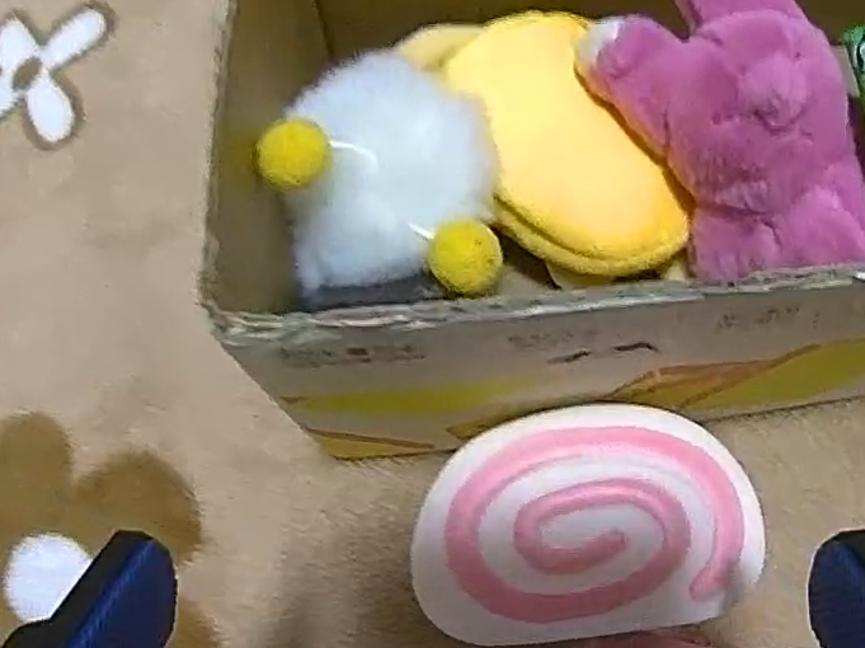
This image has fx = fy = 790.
the location of the open cardboard box seen at (633, 339) relative to the white pom-pom toy seen at (379, 174), in camera left/right, up/down, forward/back: 5.1 cm right, 3.6 cm down and 3.0 cm back
Which way the swirl-roll squishy moves to reach the magenta plush bear, left or right in the image: right.
In the image, the white pom-pom toy is, relative to the yellow cushion seen at (569, 149), on the left.
Toward the white pom-pom toy, the swirl-roll squishy must move in the image in this vertical direction: up.
The yellow cushion seen at (569, 149) is the target; the vertical direction the open cardboard box seen at (633, 339) needs to travel in the image is up.
